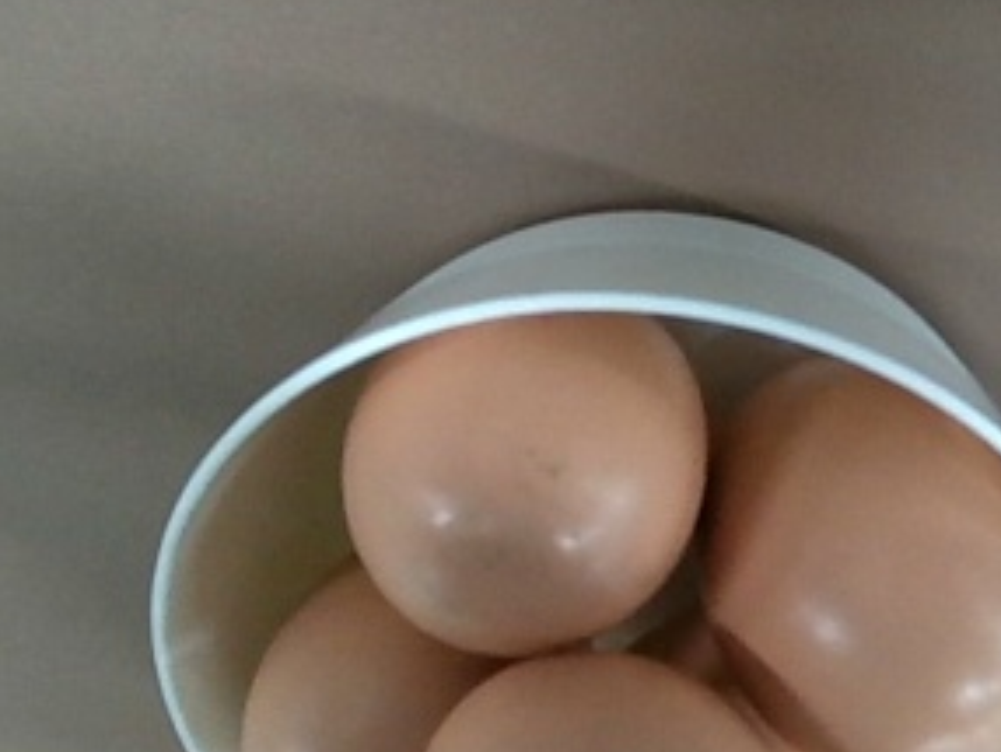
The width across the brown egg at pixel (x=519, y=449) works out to 0.040 meters.
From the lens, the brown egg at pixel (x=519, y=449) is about 0.143 meters away.
